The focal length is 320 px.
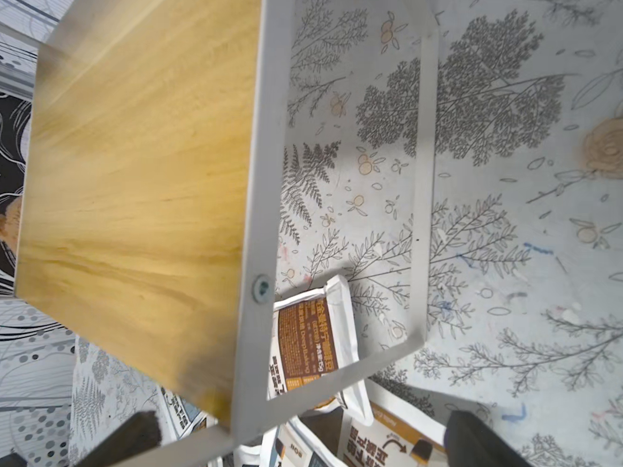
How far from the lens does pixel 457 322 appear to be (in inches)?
7.91

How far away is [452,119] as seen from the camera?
8.55 inches

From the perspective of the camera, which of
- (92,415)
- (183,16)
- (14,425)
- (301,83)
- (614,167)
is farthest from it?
(14,425)

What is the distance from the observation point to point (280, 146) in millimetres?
89

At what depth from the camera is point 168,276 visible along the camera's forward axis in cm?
10.6

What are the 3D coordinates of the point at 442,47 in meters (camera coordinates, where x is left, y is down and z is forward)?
(-0.090, -0.119, 0.227)

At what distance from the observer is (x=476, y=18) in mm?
215

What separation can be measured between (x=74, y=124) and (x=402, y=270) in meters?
0.23

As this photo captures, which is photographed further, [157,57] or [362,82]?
[362,82]

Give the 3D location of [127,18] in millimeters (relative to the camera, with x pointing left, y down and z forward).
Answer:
(87, -94, 151)

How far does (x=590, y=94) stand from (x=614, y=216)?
0.06 metres

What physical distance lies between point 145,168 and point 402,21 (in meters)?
0.22

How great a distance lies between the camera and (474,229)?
202 millimetres

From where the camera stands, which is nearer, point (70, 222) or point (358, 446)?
point (70, 222)

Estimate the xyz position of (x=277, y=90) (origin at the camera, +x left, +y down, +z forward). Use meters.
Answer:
(0.010, -0.037, 0.089)

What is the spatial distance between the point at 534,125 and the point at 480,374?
140mm

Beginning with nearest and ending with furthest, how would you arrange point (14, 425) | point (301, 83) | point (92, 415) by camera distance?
point (301, 83)
point (92, 415)
point (14, 425)

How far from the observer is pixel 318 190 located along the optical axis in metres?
0.28

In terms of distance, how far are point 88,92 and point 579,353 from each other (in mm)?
294

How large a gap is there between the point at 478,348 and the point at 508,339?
0.68 inches

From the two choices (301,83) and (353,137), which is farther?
(301,83)

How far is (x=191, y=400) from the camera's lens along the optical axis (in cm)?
9.0

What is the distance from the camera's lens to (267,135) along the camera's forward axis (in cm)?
8.7
